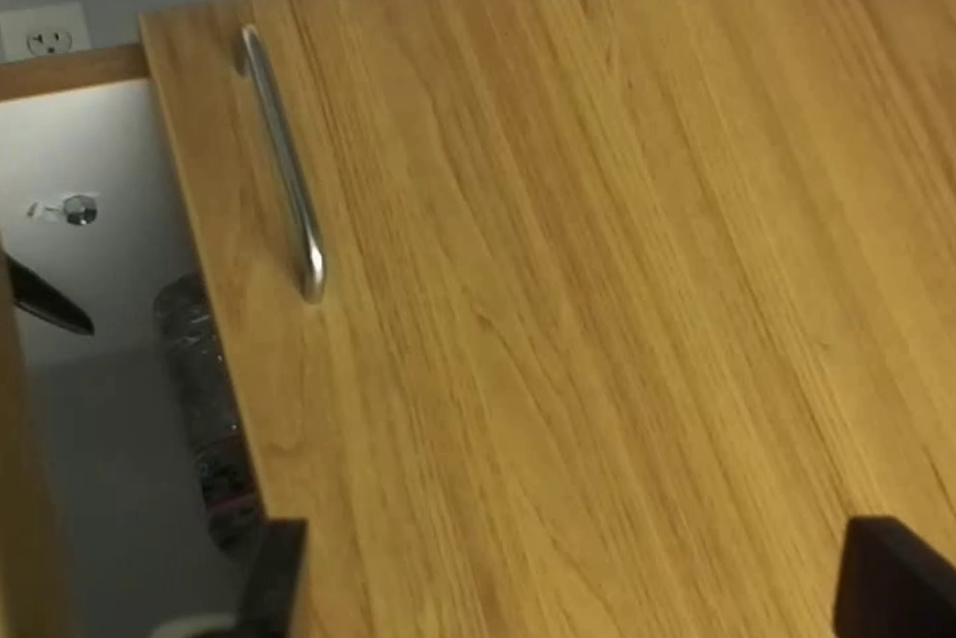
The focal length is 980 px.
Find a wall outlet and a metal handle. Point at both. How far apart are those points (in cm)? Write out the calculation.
Wall outlet: pixel (43, 31), depth ~ 78.5 cm
Metal handle: pixel (251, 51), depth ~ 35.9 cm
Gap across the image ~ 28.5 cm
Depth gap = 78.5 - 35.9 = 42.6 cm
Total distance = sqrt(gap across the image**2 + depth gap**2) = sqrt(28.5**2 + 42.6**2) = 51.3 cm
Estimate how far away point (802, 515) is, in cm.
35.8
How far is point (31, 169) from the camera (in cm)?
45.2
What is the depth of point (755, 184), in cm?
39.9
